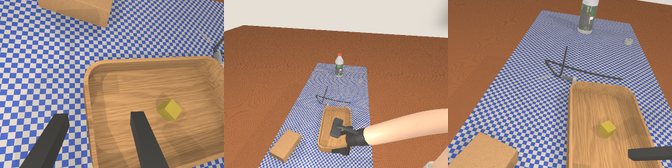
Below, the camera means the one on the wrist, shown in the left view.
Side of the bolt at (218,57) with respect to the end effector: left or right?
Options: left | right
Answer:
right
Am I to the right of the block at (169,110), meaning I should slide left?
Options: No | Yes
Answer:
No
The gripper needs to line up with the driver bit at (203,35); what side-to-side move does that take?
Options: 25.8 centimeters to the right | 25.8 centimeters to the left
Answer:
25.8 centimeters to the right
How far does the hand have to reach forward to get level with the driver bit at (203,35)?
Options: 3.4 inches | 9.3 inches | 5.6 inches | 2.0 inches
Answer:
9.3 inches
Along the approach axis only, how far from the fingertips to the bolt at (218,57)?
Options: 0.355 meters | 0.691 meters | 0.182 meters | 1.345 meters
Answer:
0.182 meters
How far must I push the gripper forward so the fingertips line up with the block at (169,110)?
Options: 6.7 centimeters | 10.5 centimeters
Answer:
6.7 centimeters
